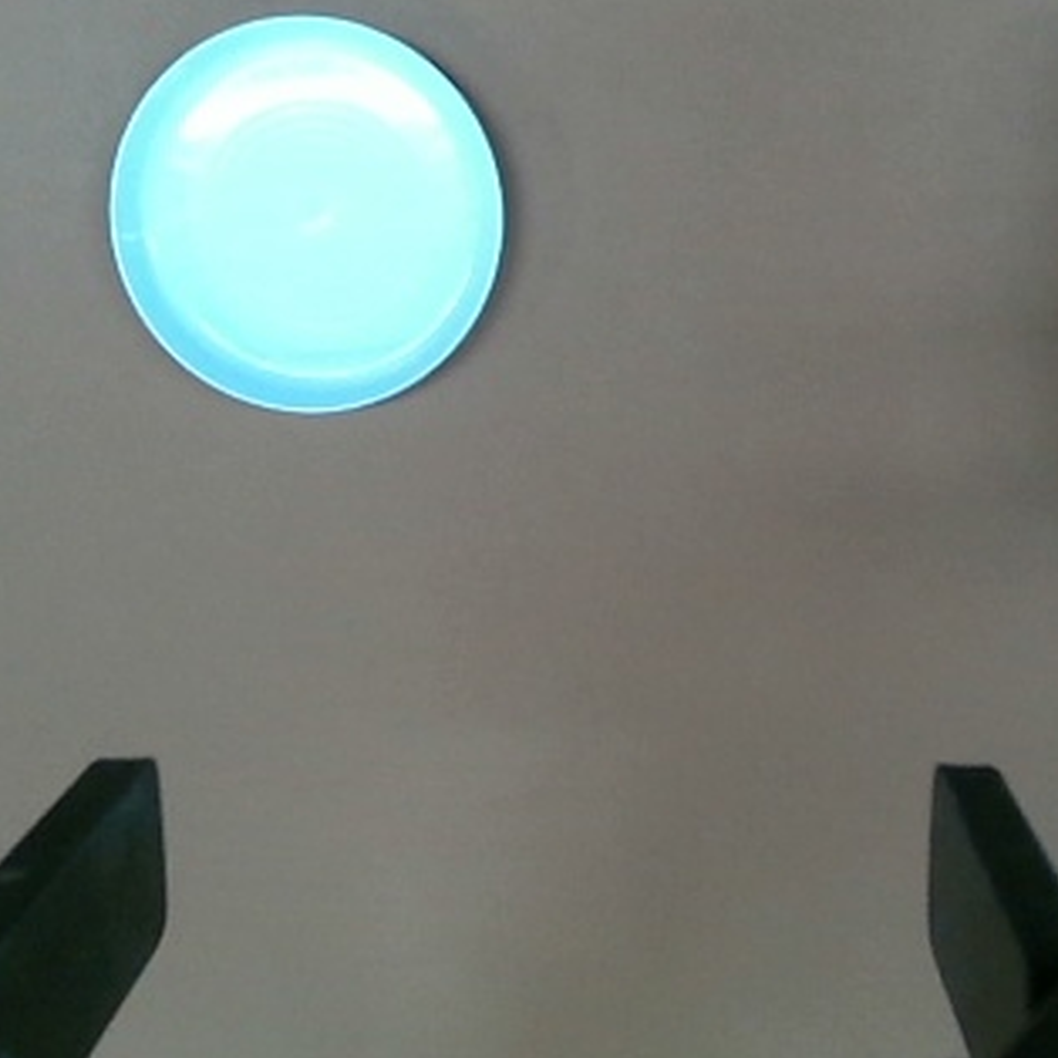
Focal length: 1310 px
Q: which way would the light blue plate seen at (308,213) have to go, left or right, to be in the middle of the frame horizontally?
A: right
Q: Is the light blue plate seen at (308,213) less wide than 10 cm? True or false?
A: false
